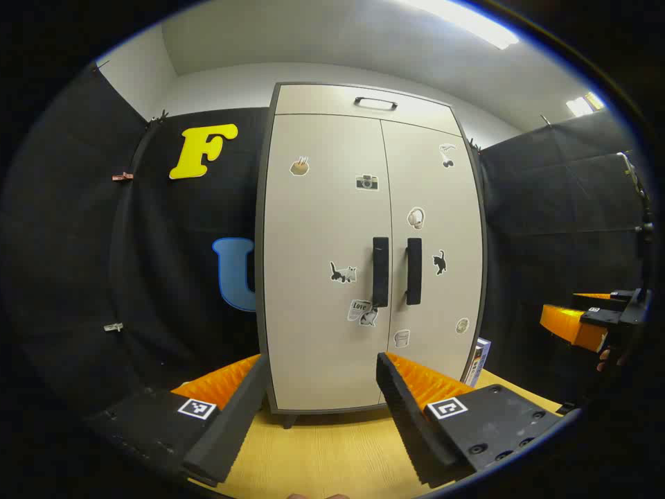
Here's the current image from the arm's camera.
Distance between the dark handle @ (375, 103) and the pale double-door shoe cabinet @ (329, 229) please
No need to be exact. 16 inches
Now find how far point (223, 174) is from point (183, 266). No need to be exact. 18 inches
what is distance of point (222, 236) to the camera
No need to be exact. 30 inches
